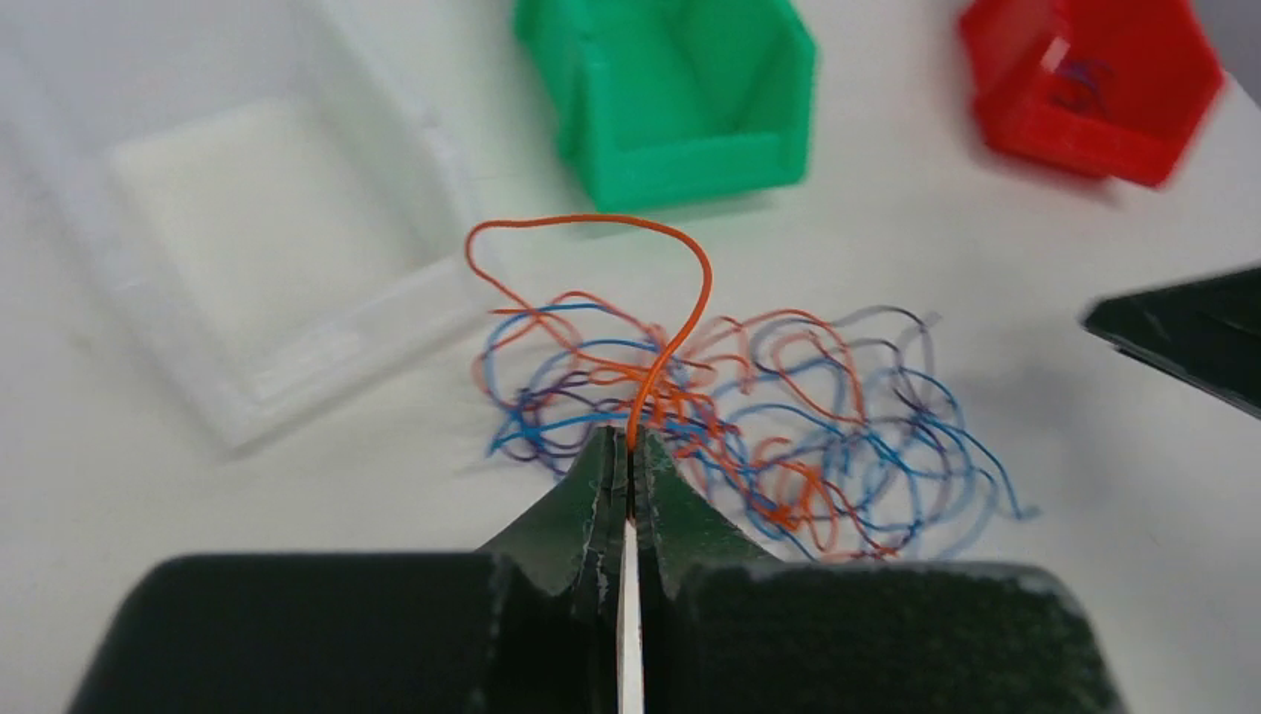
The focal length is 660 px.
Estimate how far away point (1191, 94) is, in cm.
41.2
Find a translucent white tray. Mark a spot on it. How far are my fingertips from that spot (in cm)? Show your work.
Where the fingertips would meet: pixel (623, 454), depth ~ 14.9 cm
Translucent white tray: pixel (247, 164), depth ~ 31.4 cm
Forward = object depth - fingertip depth = 31.4 - 14.9 = 16.5 cm
Right of the fingertips ~ -18.4 cm
Down from the fingertips ~ -12.0 cm
Total distance = sqrt(forward**2 + right**2 + down**2) = sqrt(16.5**2 + (-18.4)**2 + (-12.0)**2) = 27.5 cm
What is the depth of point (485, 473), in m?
0.277
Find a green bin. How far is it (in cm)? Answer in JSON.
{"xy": [675, 75], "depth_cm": 39.9}
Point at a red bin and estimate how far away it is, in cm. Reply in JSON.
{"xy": [1096, 70], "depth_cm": 48.2}
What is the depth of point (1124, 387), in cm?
37.1
